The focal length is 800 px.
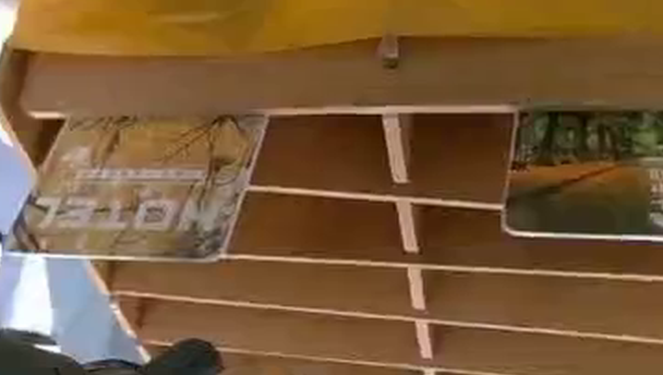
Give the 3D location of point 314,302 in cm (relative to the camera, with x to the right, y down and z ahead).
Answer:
(-0.5, 3.4, 23.5)

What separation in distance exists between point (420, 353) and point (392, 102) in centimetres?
10.2

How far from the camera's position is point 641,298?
0.711ft

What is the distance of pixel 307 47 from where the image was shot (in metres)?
0.183

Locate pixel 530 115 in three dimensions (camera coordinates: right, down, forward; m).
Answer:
(0.040, -0.015, 0.163)

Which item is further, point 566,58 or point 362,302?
point 362,302

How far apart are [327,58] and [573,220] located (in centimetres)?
6.9

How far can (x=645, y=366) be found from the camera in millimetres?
231

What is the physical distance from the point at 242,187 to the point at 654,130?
8.3 cm

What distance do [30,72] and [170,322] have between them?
10.2 cm

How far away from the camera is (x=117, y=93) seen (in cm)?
19.4

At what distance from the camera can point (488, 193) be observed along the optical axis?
18.8 centimetres

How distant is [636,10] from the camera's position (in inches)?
6.55

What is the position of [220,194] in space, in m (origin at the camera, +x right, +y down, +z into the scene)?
(-0.024, 0.002, 0.170)

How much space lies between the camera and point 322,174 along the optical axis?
197 millimetres

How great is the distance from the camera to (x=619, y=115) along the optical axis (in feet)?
0.524

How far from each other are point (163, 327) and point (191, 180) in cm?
11.1

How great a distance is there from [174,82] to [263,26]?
2.5cm

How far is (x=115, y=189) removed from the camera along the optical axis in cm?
17.8
